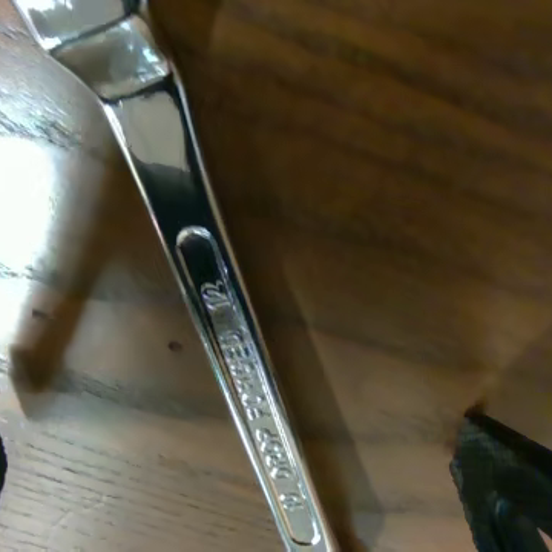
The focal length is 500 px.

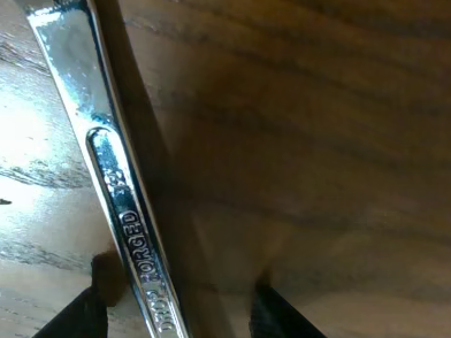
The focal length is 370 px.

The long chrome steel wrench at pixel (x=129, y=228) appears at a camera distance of 8.3cm.
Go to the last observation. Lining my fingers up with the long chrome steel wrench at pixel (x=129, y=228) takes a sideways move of 1.0cm to the left.
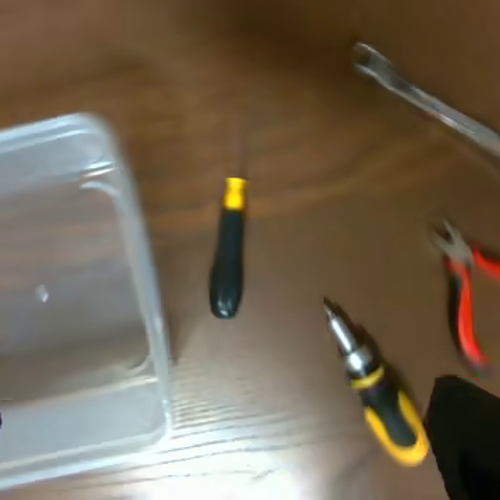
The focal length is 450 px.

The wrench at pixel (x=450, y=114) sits 31.1cm from the gripper's fingertips.
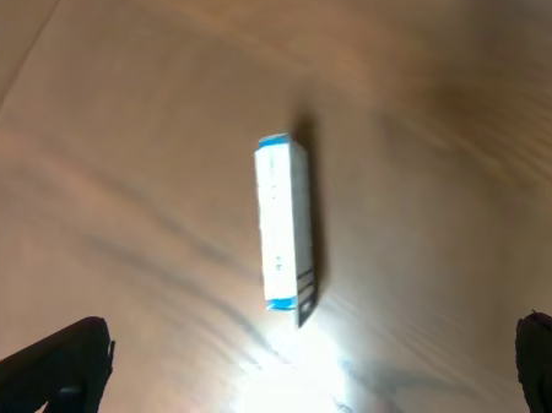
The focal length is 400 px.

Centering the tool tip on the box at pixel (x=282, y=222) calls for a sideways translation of 2.9cm to the left.
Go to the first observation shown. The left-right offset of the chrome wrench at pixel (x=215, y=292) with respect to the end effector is 0.1cm to the left.
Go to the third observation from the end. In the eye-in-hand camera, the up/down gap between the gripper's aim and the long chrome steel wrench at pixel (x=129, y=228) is 2.7cm up.
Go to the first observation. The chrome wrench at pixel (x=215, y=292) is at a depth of 8.0cm.
